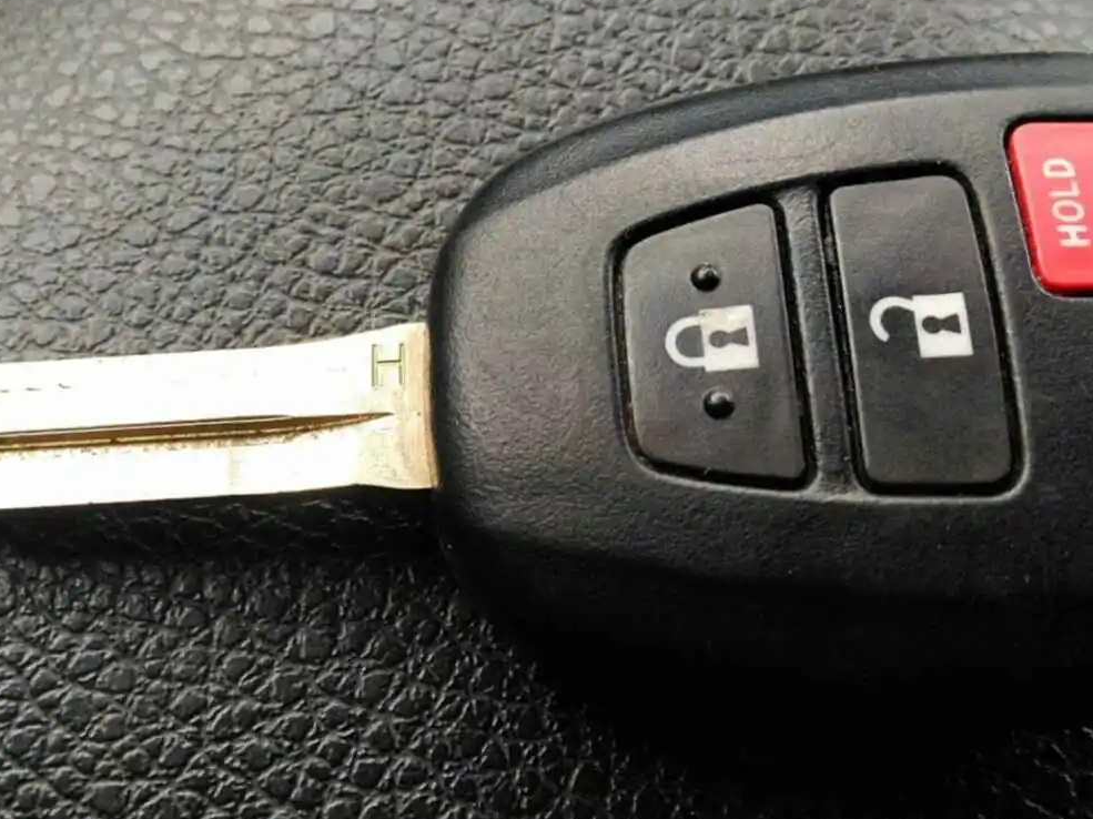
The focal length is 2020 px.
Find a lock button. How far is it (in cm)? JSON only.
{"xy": [921, 337], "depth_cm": 9.8}
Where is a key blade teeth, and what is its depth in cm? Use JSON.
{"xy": [39, 432], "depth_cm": 10.7}
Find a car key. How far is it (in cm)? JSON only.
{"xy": [775, 402], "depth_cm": 9.8}
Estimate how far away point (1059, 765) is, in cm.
10.7
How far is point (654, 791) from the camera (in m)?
0.106
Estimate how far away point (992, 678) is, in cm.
9.6
